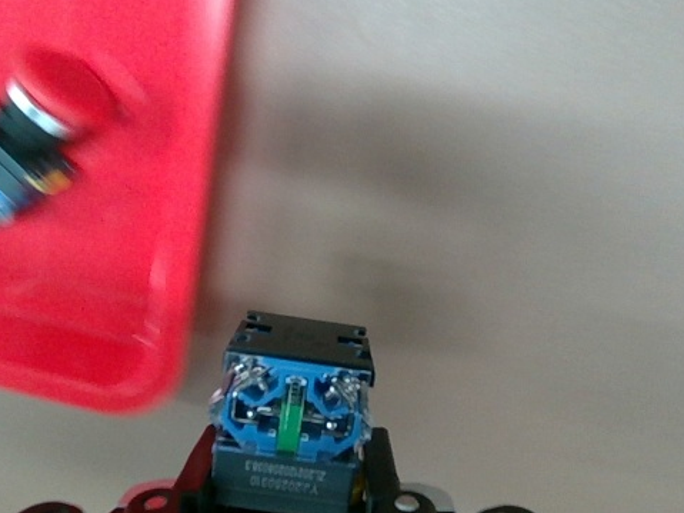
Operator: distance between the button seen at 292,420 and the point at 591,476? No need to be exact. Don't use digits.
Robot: two hundred twenty-three millimetres
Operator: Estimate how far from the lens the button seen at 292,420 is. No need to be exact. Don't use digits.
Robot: one hundred twenty-five millimetres
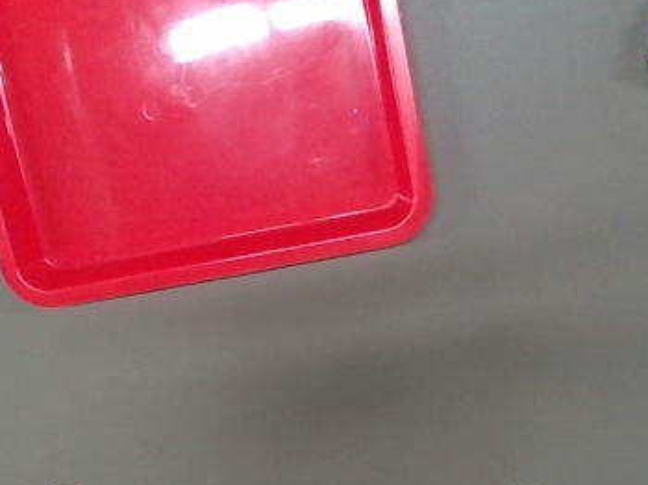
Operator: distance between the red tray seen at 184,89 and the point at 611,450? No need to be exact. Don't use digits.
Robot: four hundred forty-four millimetres
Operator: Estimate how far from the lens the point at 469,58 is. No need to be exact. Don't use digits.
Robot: five hundred twenty-nine millimetres
